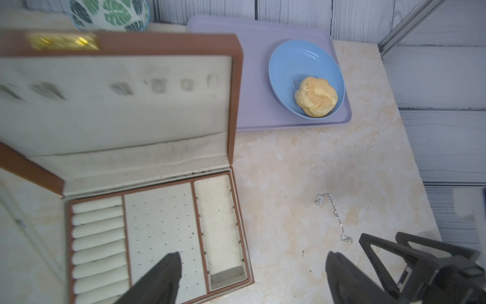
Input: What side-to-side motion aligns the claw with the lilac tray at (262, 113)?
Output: Compared with the fingertips, the lilac tray at (262, 113) sits off to the side by 3 cm to the right.
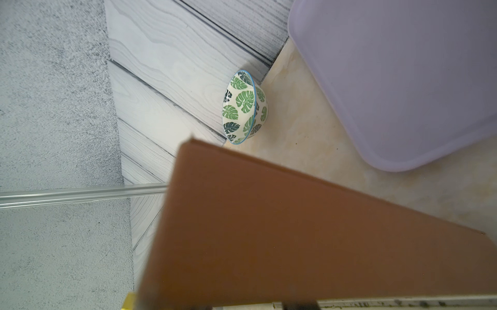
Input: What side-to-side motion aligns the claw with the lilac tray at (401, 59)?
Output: Compared with the fingertips, the lilac tray at (401, 59) sits off to the side by 15 cm to the right.
